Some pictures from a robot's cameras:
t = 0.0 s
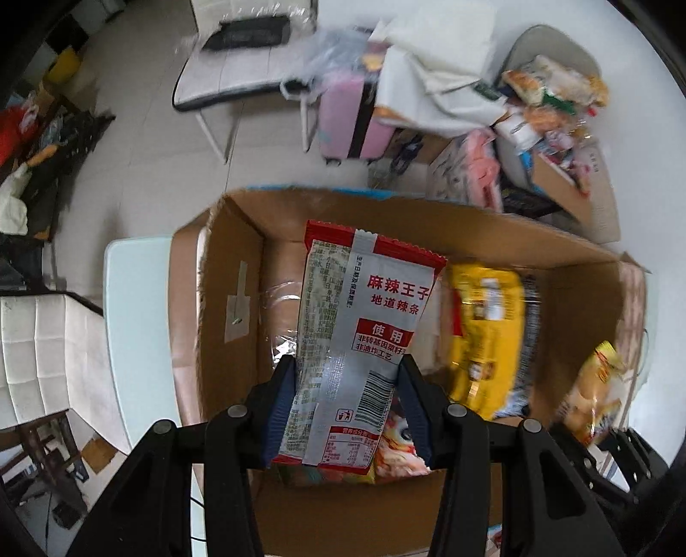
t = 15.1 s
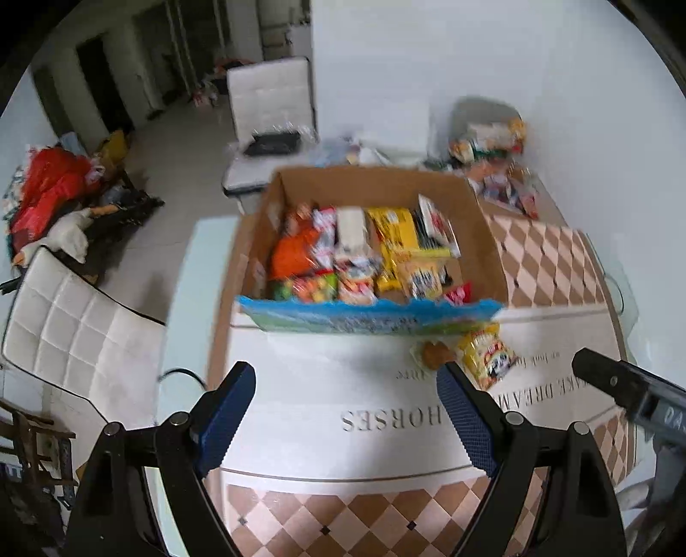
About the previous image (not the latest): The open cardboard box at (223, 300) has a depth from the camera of 5.5 in.
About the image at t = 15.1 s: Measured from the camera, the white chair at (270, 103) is 38.9 in away.
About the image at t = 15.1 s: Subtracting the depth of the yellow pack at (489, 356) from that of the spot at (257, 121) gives 28.2 in.
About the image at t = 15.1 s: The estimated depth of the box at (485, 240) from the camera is 13.8 in.
